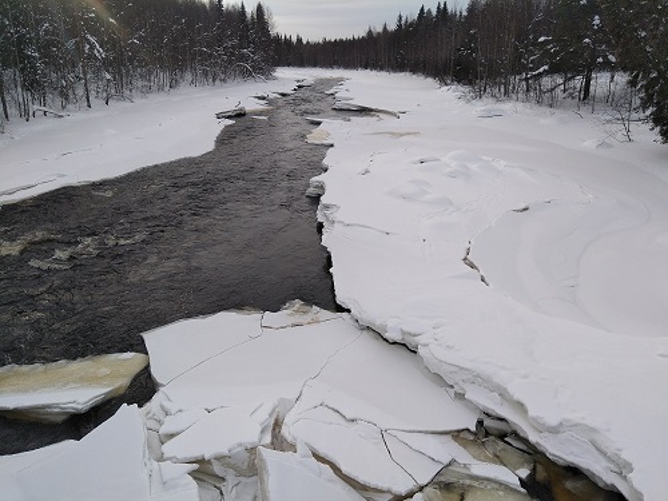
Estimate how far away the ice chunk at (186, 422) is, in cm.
344.9
